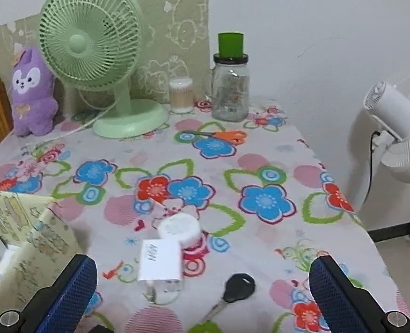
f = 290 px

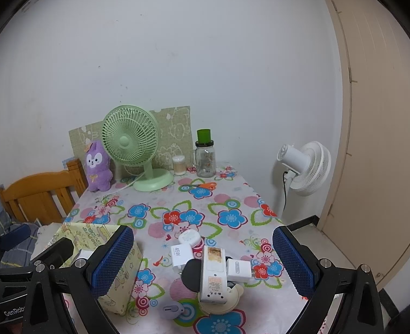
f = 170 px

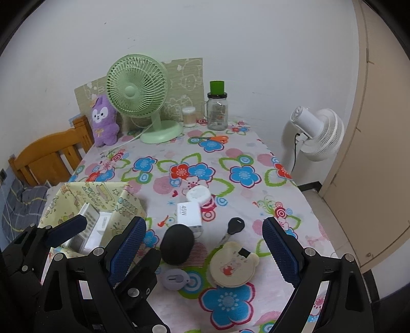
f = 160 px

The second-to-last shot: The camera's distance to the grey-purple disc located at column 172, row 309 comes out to twenty centimetres.
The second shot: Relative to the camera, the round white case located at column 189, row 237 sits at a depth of thirty-five centimetres.
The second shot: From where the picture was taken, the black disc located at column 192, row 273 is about twenty-six centimetres away.
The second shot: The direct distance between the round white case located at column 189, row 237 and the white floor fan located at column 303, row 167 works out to sixty-five centimetres.
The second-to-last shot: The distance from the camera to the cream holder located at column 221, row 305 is twenty-one centimetres.
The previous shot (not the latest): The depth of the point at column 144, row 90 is sixty-three centimetres.
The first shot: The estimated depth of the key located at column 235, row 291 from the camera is twenty-eight centimetres.
